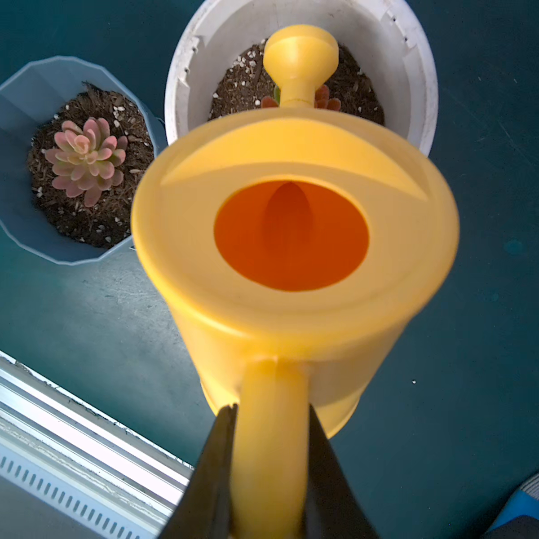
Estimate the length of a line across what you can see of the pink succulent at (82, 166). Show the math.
Actual size ~ 6.1 cm
Edges: (66, 192), (109, 126)
Size in pixels = sqrt((109 - 66)**2 + (192 - 126)**2) = 79 px
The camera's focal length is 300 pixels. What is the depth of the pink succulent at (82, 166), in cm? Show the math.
Distance = focal length * actual size / size in pixels = 300 * 6.1 / 79 = 23.2 cm
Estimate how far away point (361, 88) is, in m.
0.23
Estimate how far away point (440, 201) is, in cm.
8.3
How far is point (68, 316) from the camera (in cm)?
37.3
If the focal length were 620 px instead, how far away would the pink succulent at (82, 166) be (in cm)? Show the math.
Distance = focal length * actual size / size in pixels = 620 * 6.1 / 79 = 47.9 cm
